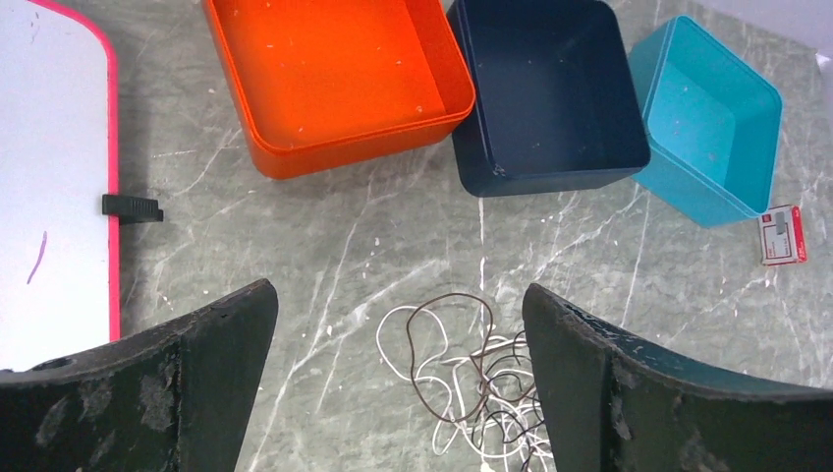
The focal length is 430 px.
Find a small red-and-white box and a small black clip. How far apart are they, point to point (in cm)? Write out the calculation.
Small red-and-white box: pixel (779, 221), depth ≈ 51.7 cm
Small black clip: pixel (137, 210), depth ≈ 27.2 cm
Offset across the image ≈ 63.0 cm
Depth offset = 51.7 - 27.2 = 24.5 cm
Total distance = √(offset across the image² + depth offset²) = √(63.0² + 24.5²) = 67.6 cm
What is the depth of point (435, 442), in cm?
34.7
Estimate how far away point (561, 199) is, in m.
0.438
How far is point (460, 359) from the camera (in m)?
0.368
